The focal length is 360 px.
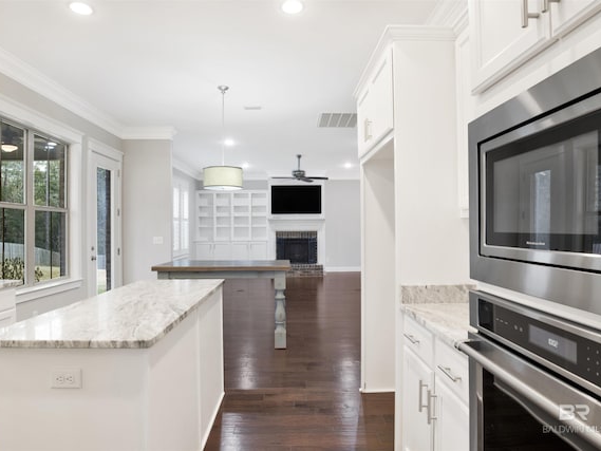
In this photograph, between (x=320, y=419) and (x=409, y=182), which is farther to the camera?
(x=320, y=419)

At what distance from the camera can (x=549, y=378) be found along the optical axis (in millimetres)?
818

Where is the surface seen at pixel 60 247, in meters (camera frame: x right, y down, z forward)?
(-2.86, 0.26, 4.23)

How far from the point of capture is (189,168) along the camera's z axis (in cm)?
895

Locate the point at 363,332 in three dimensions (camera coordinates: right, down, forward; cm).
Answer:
(49, 83, 282)

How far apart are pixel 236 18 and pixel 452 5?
4.82ft

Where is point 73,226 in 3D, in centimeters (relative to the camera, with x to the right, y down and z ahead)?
(-277, 1, 433)

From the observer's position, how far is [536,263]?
33.5 inches

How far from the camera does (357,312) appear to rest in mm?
5551

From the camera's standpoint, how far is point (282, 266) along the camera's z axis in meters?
3.94

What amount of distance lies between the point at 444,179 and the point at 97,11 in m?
2.57

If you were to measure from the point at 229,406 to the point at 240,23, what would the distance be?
283 centimetres

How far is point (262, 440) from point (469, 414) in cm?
150

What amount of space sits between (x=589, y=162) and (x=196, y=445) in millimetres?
2178

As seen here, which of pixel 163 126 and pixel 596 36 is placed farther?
pixel 163 126

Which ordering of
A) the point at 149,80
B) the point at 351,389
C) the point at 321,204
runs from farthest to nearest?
the point at 321,204 > the point at 149,80 > the point at 351,389

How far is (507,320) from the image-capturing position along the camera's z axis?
967mm

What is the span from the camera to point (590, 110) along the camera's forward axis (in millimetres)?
683

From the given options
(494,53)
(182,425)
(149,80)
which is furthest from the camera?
(149,80)

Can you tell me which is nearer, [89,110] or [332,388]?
[332,388]

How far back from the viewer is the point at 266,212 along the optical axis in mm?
9956

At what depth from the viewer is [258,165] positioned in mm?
8758

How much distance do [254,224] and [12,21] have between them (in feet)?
24.9
